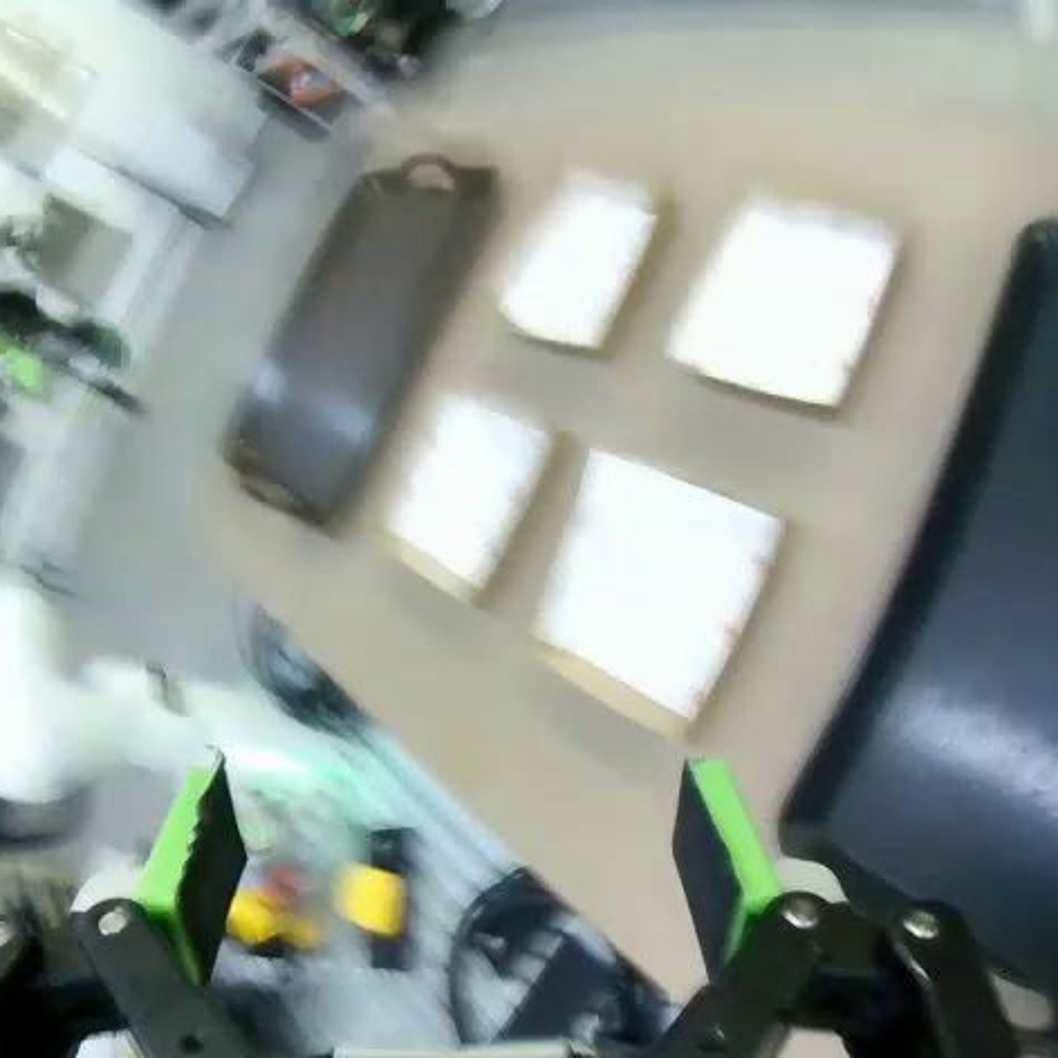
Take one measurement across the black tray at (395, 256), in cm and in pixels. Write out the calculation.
Physical span ≈ 41.3 cm
Edges: (269, 500), (443, 159)
Span in the image = √((443 − 269)² + (500 − 159)²) = 383 px
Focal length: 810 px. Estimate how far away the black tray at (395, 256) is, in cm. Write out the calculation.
Distance = focal length × physical span ÷ span in the image = 810 × 41.3 ÷ 383 = 87.3 cm
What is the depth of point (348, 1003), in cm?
77.8
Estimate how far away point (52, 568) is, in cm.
400.0
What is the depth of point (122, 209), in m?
3.597
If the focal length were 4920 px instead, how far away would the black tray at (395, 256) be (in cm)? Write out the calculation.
Distance = focal length × physical span ÷ span in the image = 4920 × 41.3 ÷ 383 = 530.5 cm
